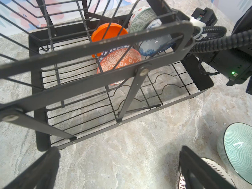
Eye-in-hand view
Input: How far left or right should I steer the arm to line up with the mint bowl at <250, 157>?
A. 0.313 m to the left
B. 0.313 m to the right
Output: B
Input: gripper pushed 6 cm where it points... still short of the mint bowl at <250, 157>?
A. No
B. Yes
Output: B
